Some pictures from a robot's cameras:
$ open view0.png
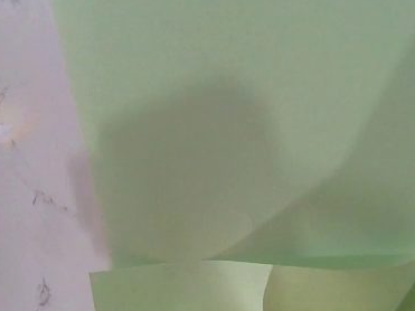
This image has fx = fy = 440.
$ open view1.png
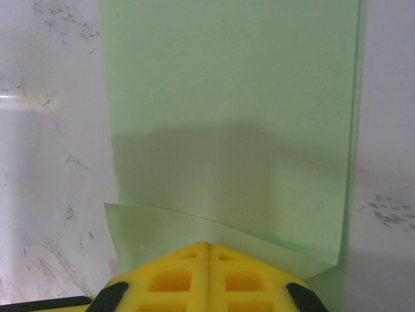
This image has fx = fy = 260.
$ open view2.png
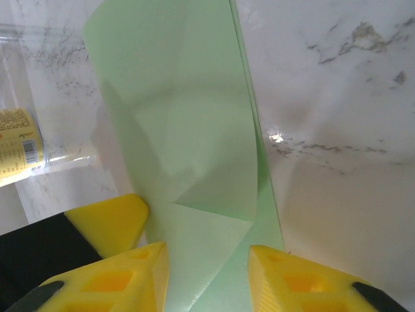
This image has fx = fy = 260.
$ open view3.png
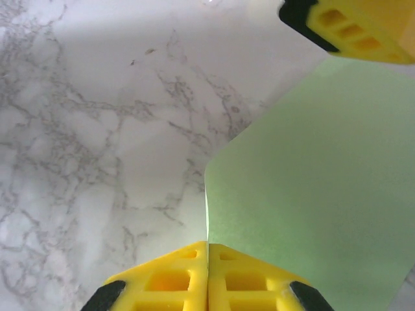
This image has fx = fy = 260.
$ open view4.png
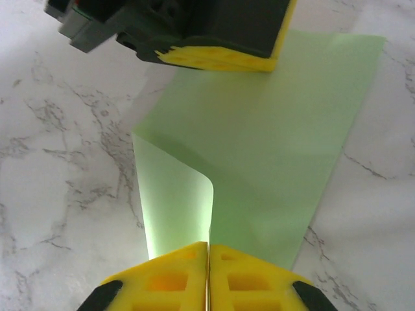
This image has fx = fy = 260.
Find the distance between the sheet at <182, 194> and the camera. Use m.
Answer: Roughly 0.123 meters.
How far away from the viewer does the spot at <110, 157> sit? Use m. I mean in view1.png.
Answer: Roughly 0.125 meters.
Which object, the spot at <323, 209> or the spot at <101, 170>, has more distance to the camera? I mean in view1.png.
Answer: The spot at <101, 170>.
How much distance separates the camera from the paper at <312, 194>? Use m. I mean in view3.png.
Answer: Roughly 0.127 meters.
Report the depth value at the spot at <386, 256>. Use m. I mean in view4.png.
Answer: Roughly 0.098 meters.
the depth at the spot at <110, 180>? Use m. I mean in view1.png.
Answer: Roughly 0.128 meters.
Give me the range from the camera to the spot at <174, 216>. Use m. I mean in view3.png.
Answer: Roughly 0.129 meters.
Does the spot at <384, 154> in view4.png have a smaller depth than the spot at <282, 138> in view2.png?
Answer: No.
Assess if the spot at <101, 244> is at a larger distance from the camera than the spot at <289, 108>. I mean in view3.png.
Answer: No.
